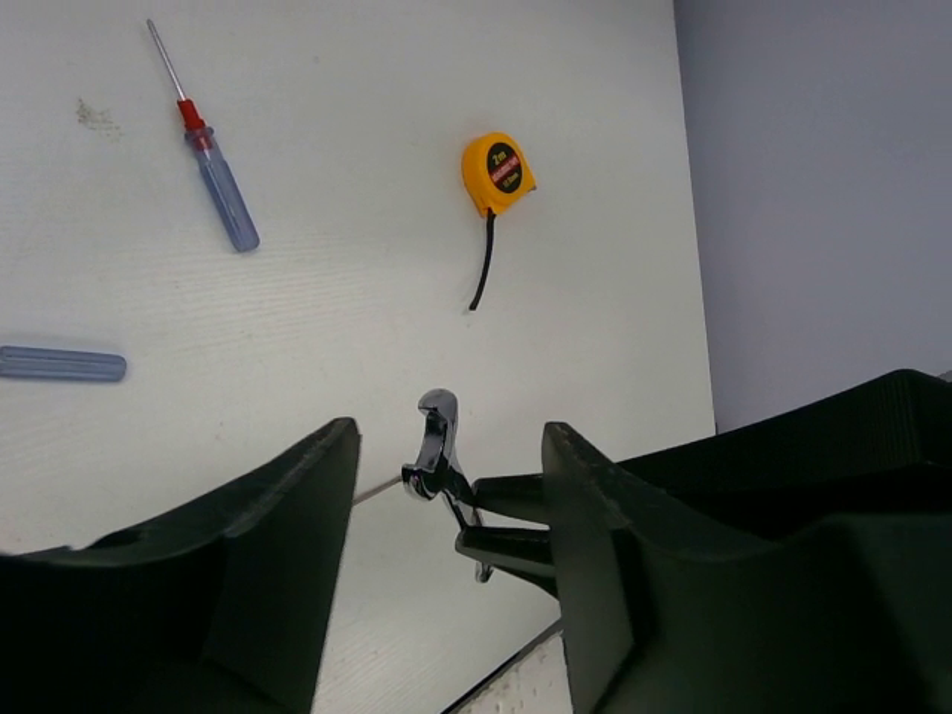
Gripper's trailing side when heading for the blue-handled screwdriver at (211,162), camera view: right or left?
right
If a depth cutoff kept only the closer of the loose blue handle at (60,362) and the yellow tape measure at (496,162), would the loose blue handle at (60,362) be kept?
yes
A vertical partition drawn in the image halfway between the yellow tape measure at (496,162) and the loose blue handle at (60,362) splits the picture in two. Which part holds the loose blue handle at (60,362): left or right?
left
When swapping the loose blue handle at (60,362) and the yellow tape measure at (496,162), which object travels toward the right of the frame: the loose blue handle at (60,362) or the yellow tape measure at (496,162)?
the loose blue handle
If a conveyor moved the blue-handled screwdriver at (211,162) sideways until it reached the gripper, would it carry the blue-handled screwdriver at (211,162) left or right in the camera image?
right
